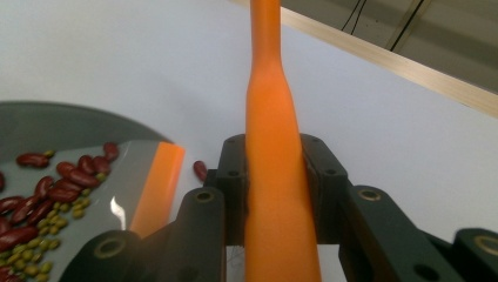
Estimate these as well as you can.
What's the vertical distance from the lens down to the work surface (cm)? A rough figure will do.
approx. 14 centimetres
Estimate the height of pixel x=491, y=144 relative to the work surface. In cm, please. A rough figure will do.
approx. 0 centimetres
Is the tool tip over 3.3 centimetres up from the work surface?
yep
